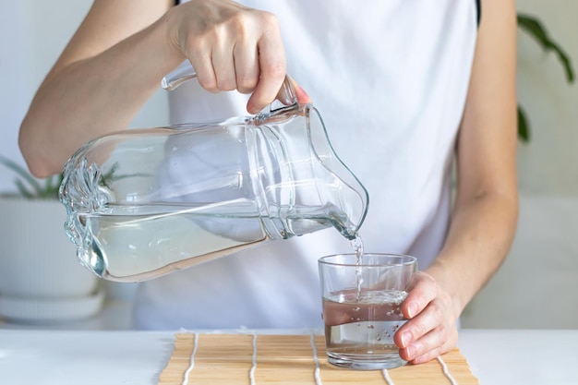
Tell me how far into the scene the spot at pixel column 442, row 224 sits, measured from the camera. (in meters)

1.490 metres, roughly.

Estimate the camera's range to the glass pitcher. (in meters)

Estimated at 1.066 metres.

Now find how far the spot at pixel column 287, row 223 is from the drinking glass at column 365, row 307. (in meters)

Around 0.099 metres.

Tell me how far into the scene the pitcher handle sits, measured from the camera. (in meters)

Roughly 1.126 metres from the viewpoint.

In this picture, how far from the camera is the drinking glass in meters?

That's 1.095 metres.

